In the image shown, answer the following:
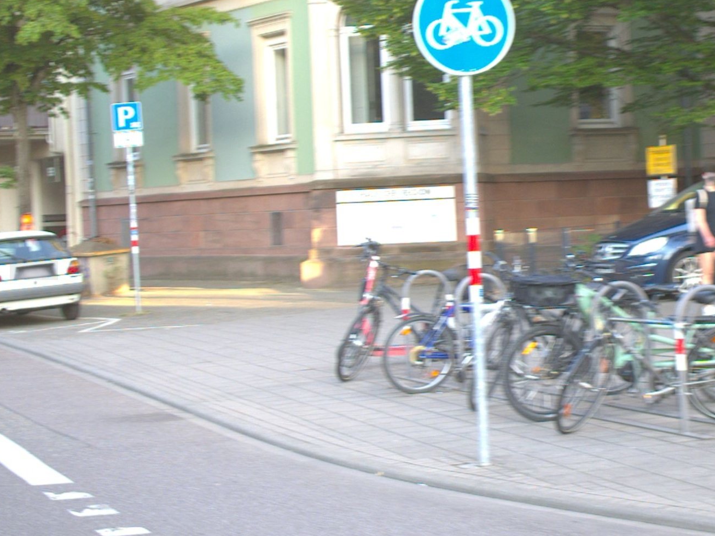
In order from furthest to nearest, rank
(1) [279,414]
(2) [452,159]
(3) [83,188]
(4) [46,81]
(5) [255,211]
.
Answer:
(3) [83,188]
(5) [255,211]
(4) [46,81]
(2) [452,159]
(1) [279,414]

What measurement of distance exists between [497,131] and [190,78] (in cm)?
583

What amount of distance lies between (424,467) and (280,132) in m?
24.5

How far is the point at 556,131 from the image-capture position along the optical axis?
110 feet

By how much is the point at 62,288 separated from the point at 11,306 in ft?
2.71

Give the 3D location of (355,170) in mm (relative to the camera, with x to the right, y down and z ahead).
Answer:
(-32, -1665, 32182)

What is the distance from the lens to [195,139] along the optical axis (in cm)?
3908

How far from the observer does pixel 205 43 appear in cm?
3511

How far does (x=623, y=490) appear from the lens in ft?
34.1

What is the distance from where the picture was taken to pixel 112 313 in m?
30.4

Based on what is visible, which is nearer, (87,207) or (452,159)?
(452,159)

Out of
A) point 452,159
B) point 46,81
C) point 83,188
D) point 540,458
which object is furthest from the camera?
point 83,188

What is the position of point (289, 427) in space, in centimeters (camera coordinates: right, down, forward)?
(-51, 120, 1416)

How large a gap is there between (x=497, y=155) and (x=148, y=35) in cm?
882

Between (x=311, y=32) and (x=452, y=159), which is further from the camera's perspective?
(x=311, y=32)

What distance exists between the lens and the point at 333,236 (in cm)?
3213

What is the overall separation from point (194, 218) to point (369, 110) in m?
7.59

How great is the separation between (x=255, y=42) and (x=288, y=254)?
4278mm

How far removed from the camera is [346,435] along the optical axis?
13581 millimetres

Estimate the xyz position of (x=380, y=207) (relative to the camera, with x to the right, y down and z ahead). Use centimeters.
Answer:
(39, -103, 3195)

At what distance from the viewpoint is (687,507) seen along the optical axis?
9.83m

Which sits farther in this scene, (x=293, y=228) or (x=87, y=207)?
(x=87, y=207)

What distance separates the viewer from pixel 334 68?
32.1m
